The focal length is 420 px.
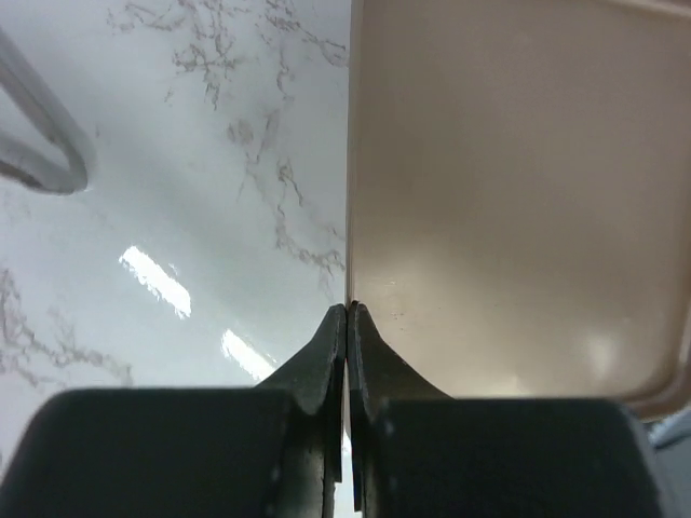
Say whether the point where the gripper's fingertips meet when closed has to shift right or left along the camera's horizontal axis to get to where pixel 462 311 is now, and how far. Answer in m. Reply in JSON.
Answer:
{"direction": "right", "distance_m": 0.048}

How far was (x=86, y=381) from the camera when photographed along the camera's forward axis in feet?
0.76

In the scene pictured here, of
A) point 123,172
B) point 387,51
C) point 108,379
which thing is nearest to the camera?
point 387,51

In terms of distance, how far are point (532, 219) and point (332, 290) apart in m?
0.12

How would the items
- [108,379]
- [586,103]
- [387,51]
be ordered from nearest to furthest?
[387,51] → [586,103] → [108,379]

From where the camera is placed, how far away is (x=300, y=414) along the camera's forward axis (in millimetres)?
42

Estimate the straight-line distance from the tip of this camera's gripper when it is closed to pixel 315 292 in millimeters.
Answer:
107

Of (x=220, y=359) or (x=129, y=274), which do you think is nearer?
(x=129, y=274)

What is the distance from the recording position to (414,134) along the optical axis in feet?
0.51

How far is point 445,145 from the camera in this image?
0.527 feet

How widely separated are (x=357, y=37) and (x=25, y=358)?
0.749 feet

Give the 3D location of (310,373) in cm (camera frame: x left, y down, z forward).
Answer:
(0.8, 2.3, 8.5)

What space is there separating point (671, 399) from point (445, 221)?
0.16m

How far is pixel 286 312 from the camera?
25.2cm

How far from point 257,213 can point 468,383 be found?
13.9 cm

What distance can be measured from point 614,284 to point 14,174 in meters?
0.29

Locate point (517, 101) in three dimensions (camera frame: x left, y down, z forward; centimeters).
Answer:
(-6.7, -6.4, 16.9)

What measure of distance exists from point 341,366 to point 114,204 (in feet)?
0.57

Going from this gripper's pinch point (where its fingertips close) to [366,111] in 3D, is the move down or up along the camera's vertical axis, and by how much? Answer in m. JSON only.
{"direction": "up", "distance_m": 0.071}

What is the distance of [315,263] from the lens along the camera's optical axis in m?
0.25

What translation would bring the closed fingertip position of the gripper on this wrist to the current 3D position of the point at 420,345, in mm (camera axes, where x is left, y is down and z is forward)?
(-30, 16, 22)

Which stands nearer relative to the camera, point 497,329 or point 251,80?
point 497,329

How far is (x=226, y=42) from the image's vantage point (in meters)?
0.21

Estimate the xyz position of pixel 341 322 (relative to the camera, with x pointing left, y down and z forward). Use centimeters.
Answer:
(0.3, 1.8, 12.2)

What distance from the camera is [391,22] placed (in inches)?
5.77

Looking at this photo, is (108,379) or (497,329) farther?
(108,379)

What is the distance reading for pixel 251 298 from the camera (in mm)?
244
